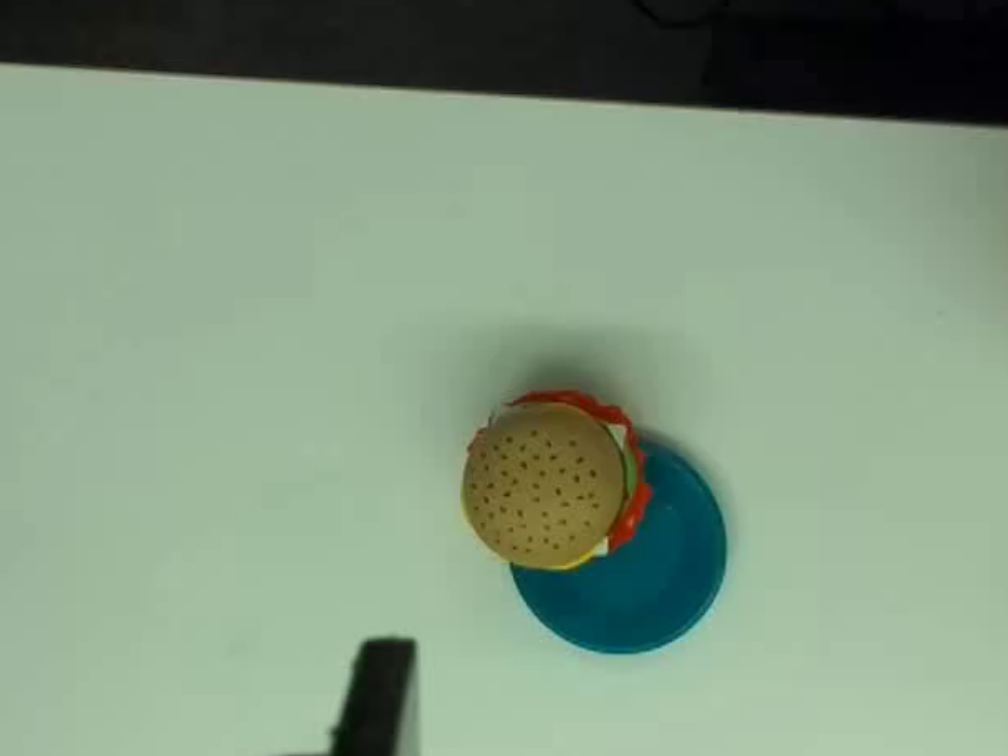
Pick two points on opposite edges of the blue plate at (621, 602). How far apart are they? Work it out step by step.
Real span ≈ 9.4 cm
Opposite edges: (563, 636), (709, 492)
Span in the image = √((709 - 563)² + (636 - 492)²) = 205 px
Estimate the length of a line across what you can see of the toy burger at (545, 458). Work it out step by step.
Real span ≈ 7.2 cm
Opposite edges: (523, 396), (582, 563)
Span in the image = √((582 - 523)² + (563 - 396)²) = 177 px
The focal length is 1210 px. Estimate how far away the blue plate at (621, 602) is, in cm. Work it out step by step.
Distance = focal length × real span / span in the image = 1210 × 9.4 / 205 = 55.5 cm
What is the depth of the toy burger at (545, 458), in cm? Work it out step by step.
Distance = focal length × real span / span in the image = 1210 × 7.2 / 177 = 49.2 cm
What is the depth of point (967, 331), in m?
0.505
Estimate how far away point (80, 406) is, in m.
0.605
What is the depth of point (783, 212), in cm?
51.4
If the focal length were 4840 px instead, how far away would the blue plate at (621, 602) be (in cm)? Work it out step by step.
Distance = focal length × real span / span in the image = 4840 × 9.4 / 205 = 221.9 cm
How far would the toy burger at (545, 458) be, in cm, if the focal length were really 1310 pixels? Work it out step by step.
Distance = focal length × real span / span in the image = 1310 × 7.2 / 177 = 53.3 cm
